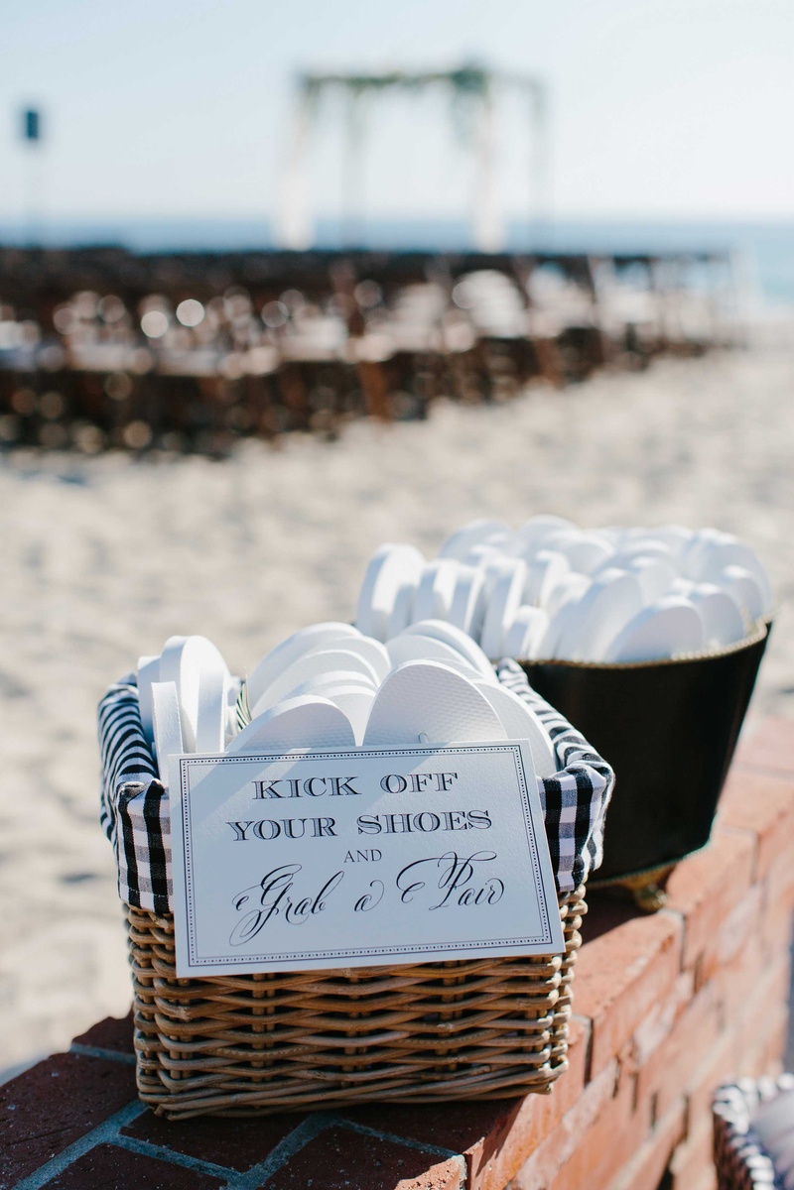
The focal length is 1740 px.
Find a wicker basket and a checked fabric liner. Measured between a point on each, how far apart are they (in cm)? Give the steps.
Wicker basket: pixel (335, 1006), depth: about 105.7 cm
Checked fabric liner: pixel (153, 817), depth: about 103.4 cm
Gap across the image: about 16.0 cm
Depth gap = 105.7 - 103.4 = 2.3 cm
Straight-line distance = sqrt(gap across the image^2 + depth gap^2) = sqrt(16.0^2 + 2.3^2) = 16.2 cm
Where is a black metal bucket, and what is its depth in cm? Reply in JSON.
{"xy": [656, 746], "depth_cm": 135.3}
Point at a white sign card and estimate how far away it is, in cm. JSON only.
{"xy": [359, 859], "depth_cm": 103.7}
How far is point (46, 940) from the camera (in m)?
1.751
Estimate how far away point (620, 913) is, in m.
1.422
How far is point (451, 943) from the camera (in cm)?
103.5
